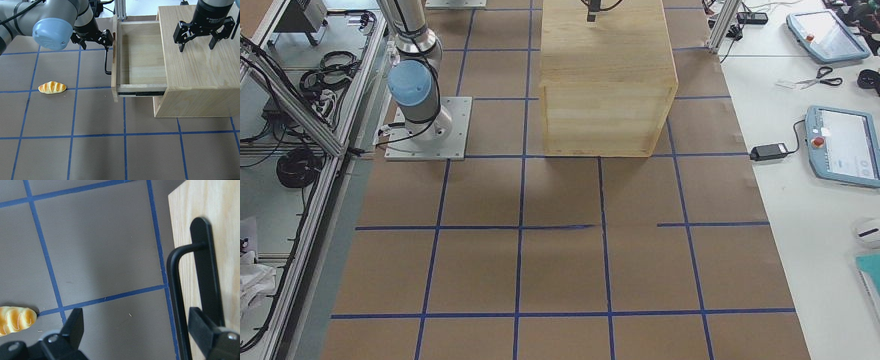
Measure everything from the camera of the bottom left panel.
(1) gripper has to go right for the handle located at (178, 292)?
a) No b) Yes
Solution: b)
